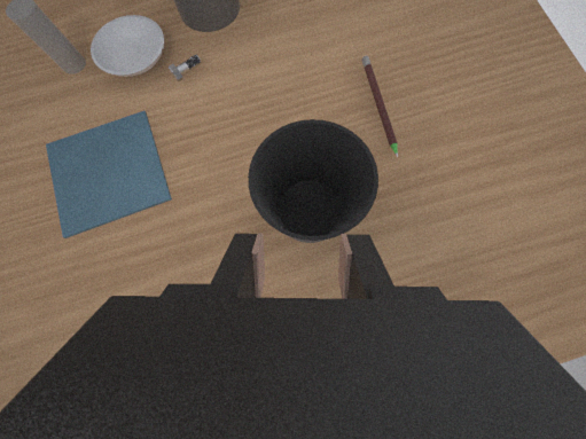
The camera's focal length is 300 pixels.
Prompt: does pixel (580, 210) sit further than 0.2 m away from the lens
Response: yes

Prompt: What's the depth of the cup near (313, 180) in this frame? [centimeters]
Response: approximately 29.2 cm

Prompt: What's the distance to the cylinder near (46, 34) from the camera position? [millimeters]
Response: approximately 294 mm

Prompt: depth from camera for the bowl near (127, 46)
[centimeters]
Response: approximately 34.2 cm

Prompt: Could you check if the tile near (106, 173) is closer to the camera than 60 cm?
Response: yes

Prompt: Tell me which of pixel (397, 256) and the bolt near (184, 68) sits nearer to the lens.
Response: pixel (397, 256)

